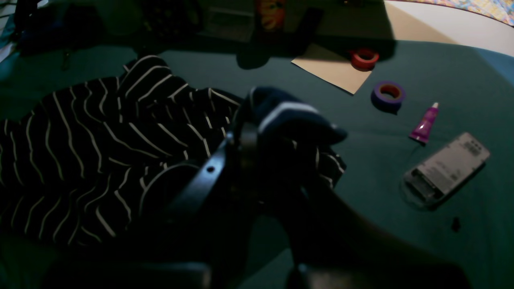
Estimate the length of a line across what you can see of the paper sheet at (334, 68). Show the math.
Real size ≈ 12.9 cm
Edges: (304, 53), (363, 83)
Size in the image = √((363 − 304)² + (83 − 53)²) = 66 px
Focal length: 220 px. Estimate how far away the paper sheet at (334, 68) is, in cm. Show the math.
Distance = focal length × real size / size in the image = 220 × 12.9 / 66 = 43.0 cm
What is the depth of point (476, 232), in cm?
28.2
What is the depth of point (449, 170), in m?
0.31
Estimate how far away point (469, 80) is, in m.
0.42
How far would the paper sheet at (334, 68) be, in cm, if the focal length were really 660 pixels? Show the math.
Distance = focal length × real size / size in the image = 660 × 12.9 / 66 = 129.0 cm
